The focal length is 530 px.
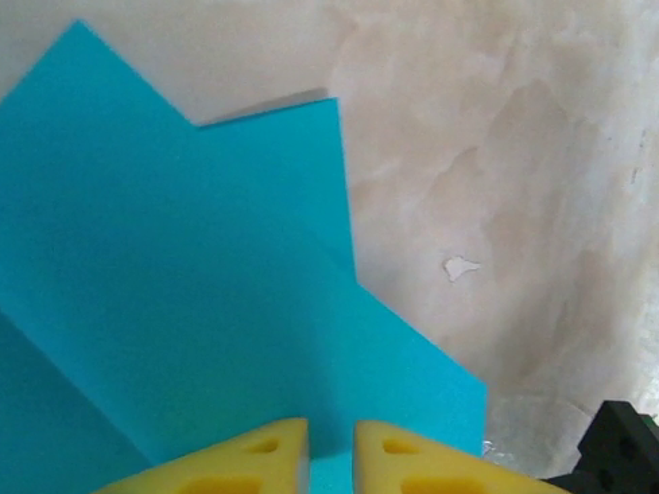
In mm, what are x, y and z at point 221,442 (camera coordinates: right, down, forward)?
(-16, 30, 80)

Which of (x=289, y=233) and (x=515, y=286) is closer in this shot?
(x=289, y=233)

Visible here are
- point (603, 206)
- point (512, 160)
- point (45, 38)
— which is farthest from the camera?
point (603, 206)

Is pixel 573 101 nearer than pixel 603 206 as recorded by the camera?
Yes

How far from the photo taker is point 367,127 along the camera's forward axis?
4.15 inches

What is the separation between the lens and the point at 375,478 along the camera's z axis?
0.228 ft

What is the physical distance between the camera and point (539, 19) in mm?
138

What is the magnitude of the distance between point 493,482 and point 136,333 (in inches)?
2.06

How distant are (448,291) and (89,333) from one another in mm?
92

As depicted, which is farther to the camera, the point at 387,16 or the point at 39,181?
the point at 387,16

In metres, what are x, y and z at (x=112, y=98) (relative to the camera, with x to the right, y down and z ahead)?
(-0.029, -0.020, 0.070)

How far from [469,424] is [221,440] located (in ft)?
0.207

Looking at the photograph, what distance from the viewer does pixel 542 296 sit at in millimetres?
177

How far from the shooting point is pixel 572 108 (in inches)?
6.32

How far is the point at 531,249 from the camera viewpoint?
0.164 metres

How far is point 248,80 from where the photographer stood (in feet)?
0.281

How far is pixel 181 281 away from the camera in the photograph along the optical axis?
0.252 ft

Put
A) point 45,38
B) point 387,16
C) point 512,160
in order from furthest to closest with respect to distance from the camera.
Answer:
point 512,160, point 387,16, point 45,38

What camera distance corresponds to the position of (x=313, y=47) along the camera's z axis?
0.303ft

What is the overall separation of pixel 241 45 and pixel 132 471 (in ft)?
0.222

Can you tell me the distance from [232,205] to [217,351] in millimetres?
23

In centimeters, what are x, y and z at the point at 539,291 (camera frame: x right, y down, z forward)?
(6.9, 1.5, 17.4)
